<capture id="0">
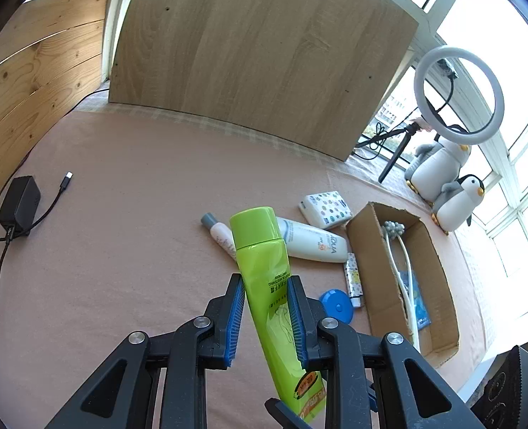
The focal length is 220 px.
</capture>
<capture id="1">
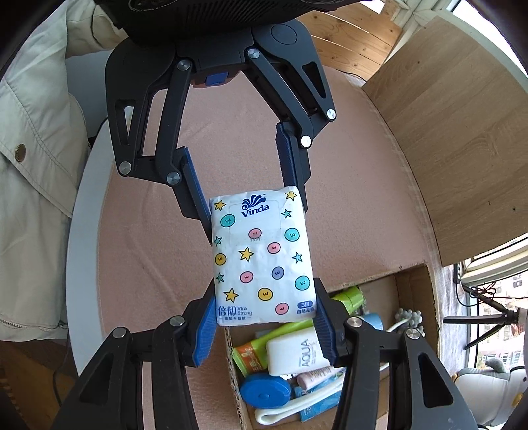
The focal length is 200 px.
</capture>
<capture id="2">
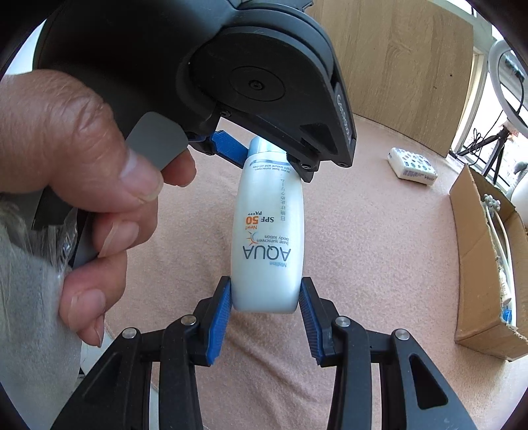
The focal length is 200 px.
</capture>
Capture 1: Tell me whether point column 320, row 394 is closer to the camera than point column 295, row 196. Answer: no
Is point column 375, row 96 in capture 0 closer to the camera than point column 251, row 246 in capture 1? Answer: no
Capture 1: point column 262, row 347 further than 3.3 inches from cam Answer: yes
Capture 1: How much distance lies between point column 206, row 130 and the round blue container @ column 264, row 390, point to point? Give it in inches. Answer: 12.8 inches
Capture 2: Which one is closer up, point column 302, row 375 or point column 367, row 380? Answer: point column 367, row 380
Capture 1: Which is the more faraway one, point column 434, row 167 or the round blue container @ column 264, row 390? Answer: point column 434, row 167
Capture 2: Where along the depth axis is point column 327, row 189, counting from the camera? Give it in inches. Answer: 11.1 inches
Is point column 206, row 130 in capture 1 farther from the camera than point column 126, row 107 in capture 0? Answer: no
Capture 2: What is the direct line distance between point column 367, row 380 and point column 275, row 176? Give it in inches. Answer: 5.1 inches
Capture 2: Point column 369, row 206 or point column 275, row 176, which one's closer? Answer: point column 275, row 176
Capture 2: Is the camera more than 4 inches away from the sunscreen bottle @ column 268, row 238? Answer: yes
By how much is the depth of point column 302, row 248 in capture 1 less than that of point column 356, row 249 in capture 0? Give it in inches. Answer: 9.0 inches
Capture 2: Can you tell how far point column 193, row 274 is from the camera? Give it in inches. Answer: 8.1 inches
